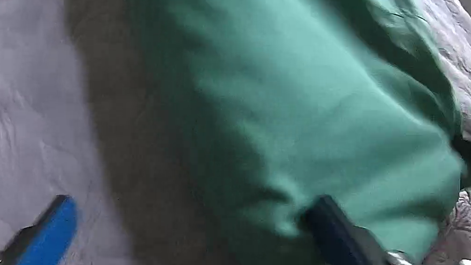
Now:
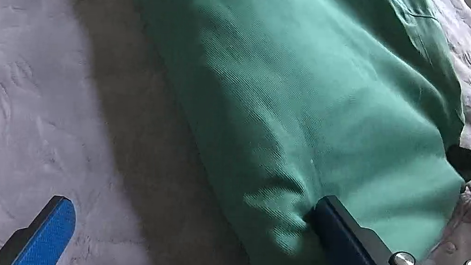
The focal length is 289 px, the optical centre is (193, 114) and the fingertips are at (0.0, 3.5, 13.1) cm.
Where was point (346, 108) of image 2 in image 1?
[334, 116]
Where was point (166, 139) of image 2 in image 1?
[161, 157]
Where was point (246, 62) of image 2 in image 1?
[231, 77]
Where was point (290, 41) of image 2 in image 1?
[274, 53]
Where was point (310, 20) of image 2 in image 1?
[295, 31]
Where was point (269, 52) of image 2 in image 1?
[253, 66]
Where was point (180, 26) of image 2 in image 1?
[169, 47]
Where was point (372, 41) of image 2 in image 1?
[358, 47]
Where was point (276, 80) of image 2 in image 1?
[261, 93]
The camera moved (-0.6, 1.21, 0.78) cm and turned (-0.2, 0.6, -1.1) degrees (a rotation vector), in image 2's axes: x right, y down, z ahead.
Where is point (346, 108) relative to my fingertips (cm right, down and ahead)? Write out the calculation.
In image 1: (334, 116)
Lens distortion: too large to triangulate
Depth by eye ≈ 13.3 cm
Right of the camera ≈ 7.8 cm
Down from the camera ≈ -0.3 cm
Offset = (right, down, depth) - fingertips = (7.8, -0.3, 13.3) - (0.0, 3.5, 13.1) = (7.8, -3.8, 0.2) cm
Between the fingers? no
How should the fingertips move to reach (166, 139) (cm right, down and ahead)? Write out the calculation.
In image 1: (161, 157)
Lens distortion: too large to triangulate
Depth by eye ≈ 16.2 cm
Right of the camera = (x - centre x) * depth / focal length = (166 - 193) * 16.2 / 289 = -1.5 cm
Down from the camera = (y - centre y) * depth / focal length = (139 - 114) * 16.2 / 289 = 1.4 cm
Offset = (right, down, depth) - fingertips = (-1.5, 1.4, 16.2) - (0.0, 3.5, 13.1) = (-1.5, -2.1, 3.1) cm
Between the fingers? no
